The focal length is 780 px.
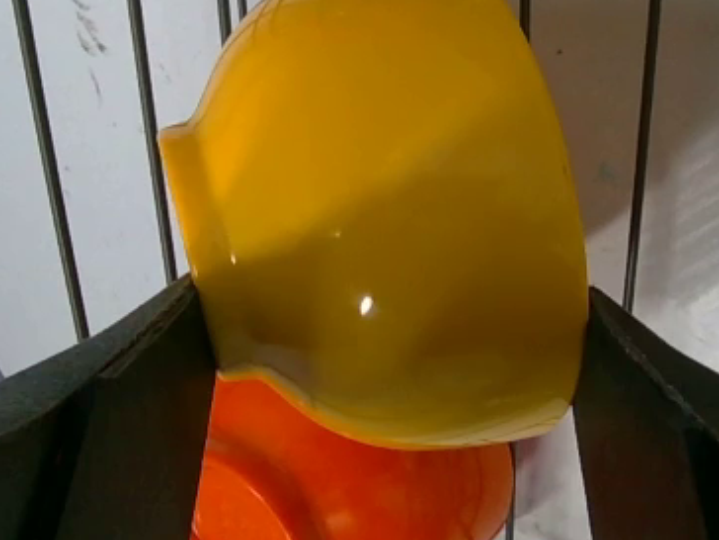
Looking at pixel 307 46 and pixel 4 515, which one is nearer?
pixel 4 515

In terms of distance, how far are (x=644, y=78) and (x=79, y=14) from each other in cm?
23.2

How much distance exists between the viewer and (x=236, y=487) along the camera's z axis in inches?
8.23

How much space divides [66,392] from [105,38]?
0.25m

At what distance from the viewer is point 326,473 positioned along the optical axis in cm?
20.7

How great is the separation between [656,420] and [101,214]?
0.31 meters

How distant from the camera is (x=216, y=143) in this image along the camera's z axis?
13.4cm

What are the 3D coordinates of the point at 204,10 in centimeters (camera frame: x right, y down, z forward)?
(-5.4, -9.0, 26.9)

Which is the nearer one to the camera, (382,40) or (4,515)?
(4,515)

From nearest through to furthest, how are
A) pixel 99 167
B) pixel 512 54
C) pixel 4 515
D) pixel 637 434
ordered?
pixel 4 515
pixel 637 434
pixel 512 54
pixel 99 167

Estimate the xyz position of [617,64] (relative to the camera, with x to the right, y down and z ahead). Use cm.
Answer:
(6.5, -5.2, 18.6)

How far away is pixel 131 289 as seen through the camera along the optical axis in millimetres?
364

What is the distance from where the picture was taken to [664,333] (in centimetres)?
20.6

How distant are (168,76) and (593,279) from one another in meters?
0.18

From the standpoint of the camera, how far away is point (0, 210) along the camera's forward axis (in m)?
0.41

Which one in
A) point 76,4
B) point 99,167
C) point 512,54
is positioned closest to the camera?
point 512,54

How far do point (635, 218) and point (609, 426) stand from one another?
0.10 m

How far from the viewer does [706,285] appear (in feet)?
0.63

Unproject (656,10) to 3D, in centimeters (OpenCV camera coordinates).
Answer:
(7.0, -6.1, 17.1)

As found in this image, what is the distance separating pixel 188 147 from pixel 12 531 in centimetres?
7.8

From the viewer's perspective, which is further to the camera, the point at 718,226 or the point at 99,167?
the point at 99,167

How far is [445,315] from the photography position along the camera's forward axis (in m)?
0.12

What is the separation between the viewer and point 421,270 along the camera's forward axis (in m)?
0.12
